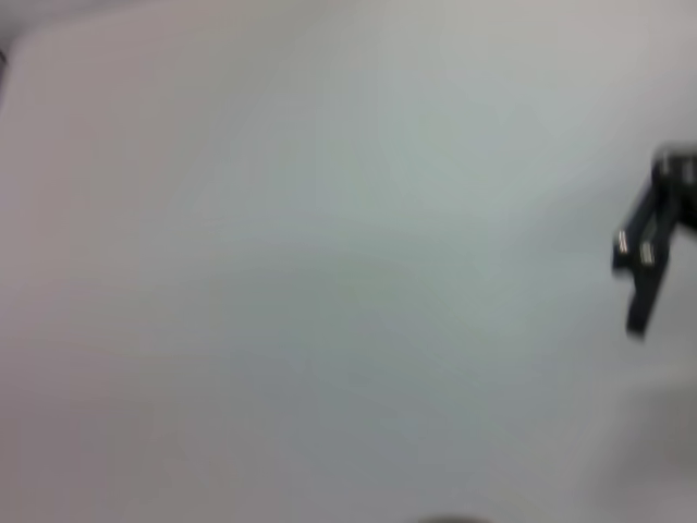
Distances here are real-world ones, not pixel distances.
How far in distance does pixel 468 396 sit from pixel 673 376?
10.3 cm

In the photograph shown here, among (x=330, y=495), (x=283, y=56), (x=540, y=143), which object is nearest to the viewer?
(x=330, y=495)

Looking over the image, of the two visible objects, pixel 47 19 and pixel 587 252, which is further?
pixel 47 19

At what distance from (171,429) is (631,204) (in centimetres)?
30.5

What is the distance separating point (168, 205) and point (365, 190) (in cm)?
14.6

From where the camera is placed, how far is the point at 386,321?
0.393 m

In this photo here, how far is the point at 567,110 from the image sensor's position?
1.529 ft

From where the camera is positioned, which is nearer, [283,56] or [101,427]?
[101,427]

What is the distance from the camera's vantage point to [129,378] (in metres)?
0.404

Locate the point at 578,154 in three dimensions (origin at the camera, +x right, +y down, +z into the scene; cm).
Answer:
(15.7, -7.3, 44.1)

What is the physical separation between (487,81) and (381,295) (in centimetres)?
20.2

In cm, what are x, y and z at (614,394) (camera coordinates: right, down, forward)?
(14.0, 6.7, 34.2)

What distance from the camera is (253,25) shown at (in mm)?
601

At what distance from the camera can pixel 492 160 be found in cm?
45.2

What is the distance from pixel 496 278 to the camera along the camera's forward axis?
397mm

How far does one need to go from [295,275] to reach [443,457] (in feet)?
0.493

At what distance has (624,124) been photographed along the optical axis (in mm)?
449

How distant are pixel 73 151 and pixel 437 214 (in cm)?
30.6

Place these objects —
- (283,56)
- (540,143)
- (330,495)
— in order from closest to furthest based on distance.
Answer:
(330,495) → (540,143) → (283,56)

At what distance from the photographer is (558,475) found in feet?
1.063

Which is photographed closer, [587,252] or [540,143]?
[587,252]

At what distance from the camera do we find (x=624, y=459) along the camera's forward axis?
323 millimetres

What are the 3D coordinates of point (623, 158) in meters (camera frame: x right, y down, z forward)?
(0.182, -0.068, 0.432)
